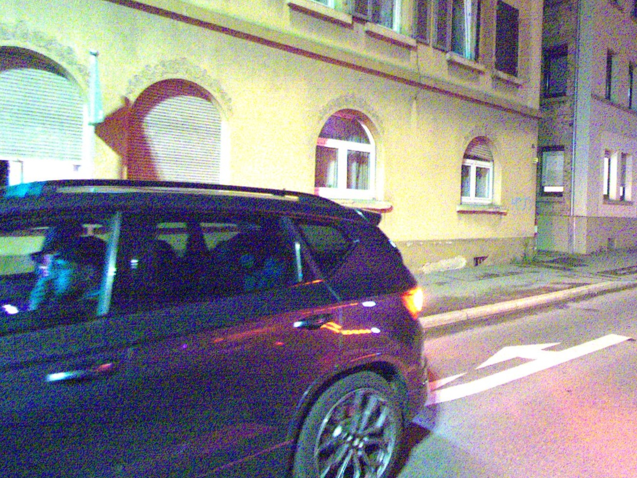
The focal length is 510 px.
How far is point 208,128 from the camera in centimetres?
766

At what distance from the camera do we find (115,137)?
6.75 meters

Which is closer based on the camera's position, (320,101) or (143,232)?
(143,232)

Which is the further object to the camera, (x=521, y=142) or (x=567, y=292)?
(x=521, y=142)

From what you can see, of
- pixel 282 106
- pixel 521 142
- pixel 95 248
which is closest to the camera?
pixel 95 248

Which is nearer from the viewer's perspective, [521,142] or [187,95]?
[187,95]

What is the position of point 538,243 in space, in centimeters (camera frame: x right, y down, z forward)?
(674, 16, 1513)

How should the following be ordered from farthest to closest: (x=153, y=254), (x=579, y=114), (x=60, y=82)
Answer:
(x=579, y=114) → (x=60, y=82) → (x=153, y=254)

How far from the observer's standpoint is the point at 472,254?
445 inches

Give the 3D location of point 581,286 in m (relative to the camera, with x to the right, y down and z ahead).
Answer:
(4.75, 0.84, 8.84)

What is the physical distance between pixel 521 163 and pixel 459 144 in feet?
8.30

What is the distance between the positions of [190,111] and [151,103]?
1.81ft

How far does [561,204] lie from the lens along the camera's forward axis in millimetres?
15470

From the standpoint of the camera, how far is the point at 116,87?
671cm

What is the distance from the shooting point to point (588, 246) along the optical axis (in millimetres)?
14774

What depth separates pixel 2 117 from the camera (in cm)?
627

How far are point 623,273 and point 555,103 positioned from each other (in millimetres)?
6729

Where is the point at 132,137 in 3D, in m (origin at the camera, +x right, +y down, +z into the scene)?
(-2.41, -1.30, 7.09)

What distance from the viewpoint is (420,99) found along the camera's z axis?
1007 cm

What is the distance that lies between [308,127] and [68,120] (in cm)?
345

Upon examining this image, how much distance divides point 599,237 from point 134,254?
52.6ft

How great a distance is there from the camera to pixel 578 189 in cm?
1500

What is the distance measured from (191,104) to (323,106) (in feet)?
7.23
